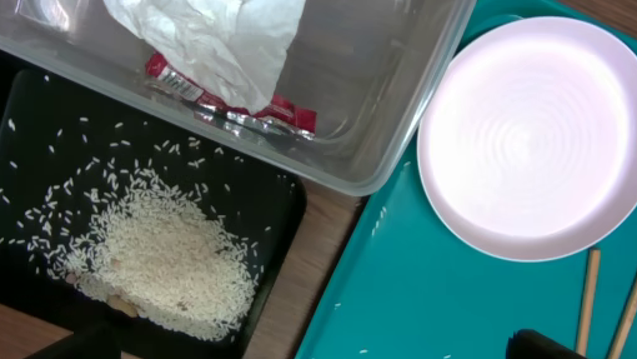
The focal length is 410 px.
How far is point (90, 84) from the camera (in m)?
0.23
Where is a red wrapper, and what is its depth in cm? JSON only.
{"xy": [281, 114], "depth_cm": 28.8}
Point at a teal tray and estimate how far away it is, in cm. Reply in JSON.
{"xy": [426, 305], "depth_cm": 35.4}
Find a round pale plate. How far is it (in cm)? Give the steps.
Position in the image: (542, 129)
Endpoints: (485, 251), (597, 27)
Size in pixels = sqrt((597 - 485)^2 + (251 - 27)^2) = 250 px
Actual size: about 18.7 cm
Depth = focal length * actual size / size in pixels = 410 * 18.7 / 250 = 30.7 cm
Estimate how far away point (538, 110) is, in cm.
32.3
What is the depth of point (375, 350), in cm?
36.2
